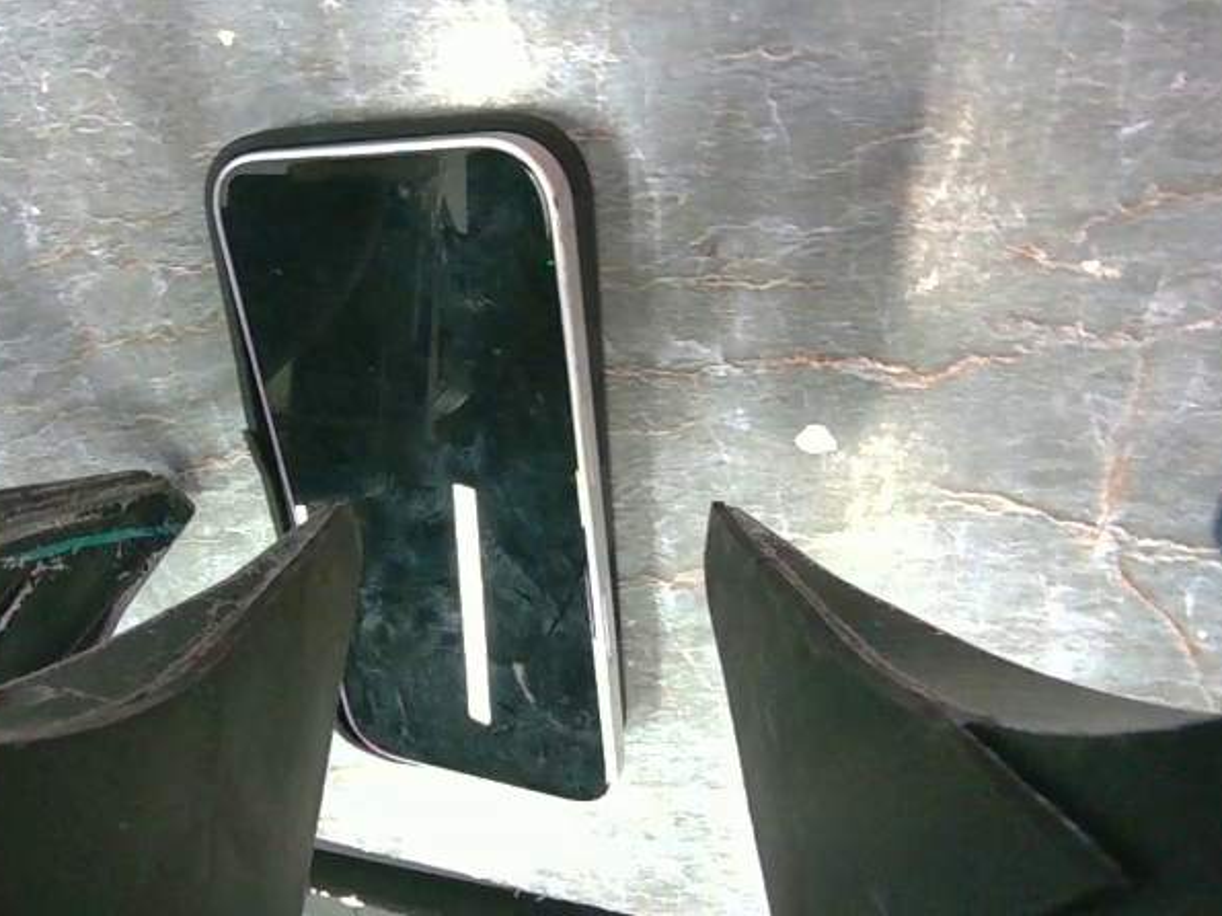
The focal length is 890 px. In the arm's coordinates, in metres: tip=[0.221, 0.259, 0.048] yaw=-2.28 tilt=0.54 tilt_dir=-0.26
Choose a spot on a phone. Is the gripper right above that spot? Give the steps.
Phone: pixel (403, 229)
Where the gripper would land: (563, 469)
Error right in the image ≈ -0.030 m
Error up in the image ≈ 0.046 m
Image right, in the arm's axes = (cos(yaw), sin(yaw)) = (cos(-2.28), sin(-2.28)) = (-0.651, -0.759)
Image up, in the arm's axes = (-sin(yaw), cos(yaw)) = (0.759, -0.651)
Move = error right * image right + error up * image up = -0.030 * (-0.651, -0.759) + 0.046 * (0.759, -0.651) = (0.054, -0.007) m
Goal = tip + move = (0.221, 0.259) + (0.054, -0.007) = (0.275, 0.252) m
Length of the move = sqrt(0.054^2 + (-0.007)^2) = 0.054 m
Lined up (within 0.02 m)? 0.054 >= 0.02, so no
